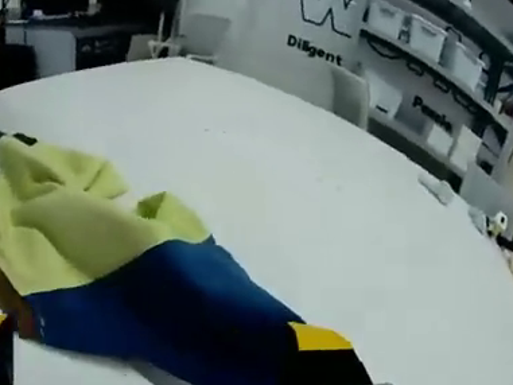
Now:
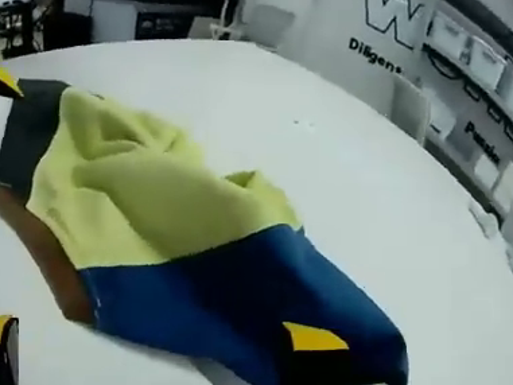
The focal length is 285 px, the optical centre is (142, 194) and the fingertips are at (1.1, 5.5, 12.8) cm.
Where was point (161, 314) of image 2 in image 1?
[93, 326]
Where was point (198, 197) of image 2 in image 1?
[105, 225]
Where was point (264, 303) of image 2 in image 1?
[170, 308]
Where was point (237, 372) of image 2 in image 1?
[171, 371]
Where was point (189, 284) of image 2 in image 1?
[112, 299]
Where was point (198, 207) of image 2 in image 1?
[106, 234]
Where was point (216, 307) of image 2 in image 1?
[137, 316]
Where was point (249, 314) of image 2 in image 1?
[162, 318]
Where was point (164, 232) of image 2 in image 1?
[86, 257]
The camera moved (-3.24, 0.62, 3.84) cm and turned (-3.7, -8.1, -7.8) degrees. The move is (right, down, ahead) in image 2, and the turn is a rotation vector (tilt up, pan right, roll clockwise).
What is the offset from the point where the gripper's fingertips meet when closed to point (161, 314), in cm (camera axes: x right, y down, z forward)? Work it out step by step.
Same point in image 1: (93, 326)
Lens distortion: too large to triangulate
Depth by eye ≈ 16.1 cm
Right of the camera ≈ 1.1 cm
Down from the camera ≈ 7.2 cm
Offset = (right, down, depth) - fingertips = (1.1, 7.2, 16.1) - (1.1, 5.5, 12.8) = (0.0, 1.7, 3.3) cm
Between the fingers? no
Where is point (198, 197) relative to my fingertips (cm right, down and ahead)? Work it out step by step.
Same point in image 1: (105, 225)
Lens distortion: small
Corrected for the turn = (105, 225) rotated by (3.7, 8.1, 7.8) degrees = (143, 204)
Shift in x = 143 - 198 = -55 px
Pixels from centre = 143 - 142 = 1 px
Depth = (focal length · move right - pixels from centre · move ahead) / shift = (285 · (-3.24) - 1 · 3.84) / (-55) = (-923.4 - 3.84) / (-55) = -927.24 / (-55) = 16.9 cm
Right of the camera = (x - centre x) · depth / focal length = (198 - 142) · 16.9 / 285 = 3.3 cm
Down from the camera = (y - centre y) · depth / focal length = (197 - 194) · 16.9 / 285 = 0.2 cm
Offset = (right, down, depth) - fingertips = (3.3, 0.2, 16.9) - (1.1, 5.5, 12.8) = (2.2, -5.3, 4.1) cm
Between the fingers? no
